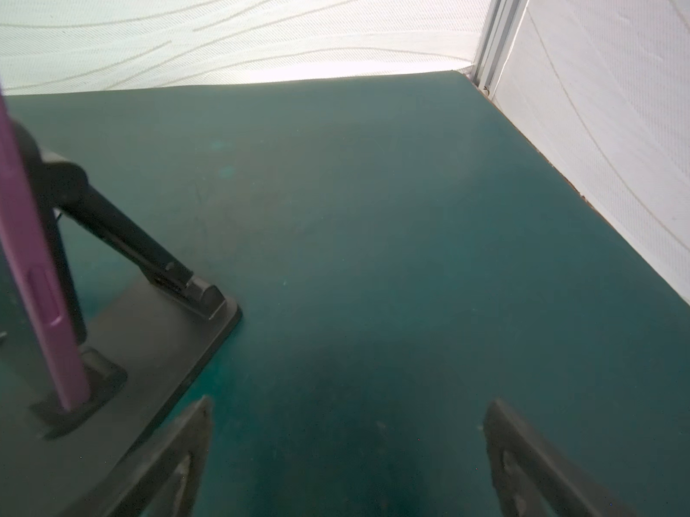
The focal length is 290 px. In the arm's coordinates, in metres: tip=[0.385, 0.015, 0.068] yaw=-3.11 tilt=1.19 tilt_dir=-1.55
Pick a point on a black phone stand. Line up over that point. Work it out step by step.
Black phone stand: at (120, 341)
Going straight down, the gripper lands at: (342, 447)
Offset right in the image ≈ -0.120 m
Offset up in the image ≈ 0.046 m
Image right, in the arm's axes = (cos(yaw), sin(yaw)) = (cos(-3.11), sin(-3.11)) = (-1.000, -0.032)
Image up, in the arm's axes = (-sin(yaw), cos(yaw)) = (0.032, -1.000)
Move = offset right × image right + offset up × image up = -0.120 × (-1.000, -0.032) + 0.046 × (0.032, -1.000) = (0.121, -0.042) m
New position = tip + move = (0.385, 0.015) + (0.121, -0.042) = (0.506, -0.027) m
Distance to move = √(0.121² + (-0.042)²) = 0.128 m
Lined up before moving (within 0.02 m)? 0.128 ≥ 0.02, so no
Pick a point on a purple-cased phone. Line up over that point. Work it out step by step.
Purple-cased phone: at (8, 201)
Going straight down, the gripper lands at: (342, 447)
Offset right in the image ≈ -0.075 m
Offset up in the image ≈ 0.026 m
Image right, in the arm's axes = (cos(yaw), sin(yaw)) = (cos(-3.11), sin(-3.11)) = (-1.000, -0.032)
Image up, in the arm's axes = (-sin(yaw), cos(yaw)) = (0.032, -1.000)
Move = offset right × image right + offset up × image up = -0.075 × (-1.000, -0.032) + 0.026 × (0.032, -1.000) = (0.076, -0.024) m
New position = tip + move = (0.385, 0.015) + (0.076, -0.024) = (0.461, -0.009) m
Distance to move = √(0.076² + (-0.024)²) = 0.080 m
Lined up before moving (within 0.02 m)? 0.080 ≥ 0.02, so no
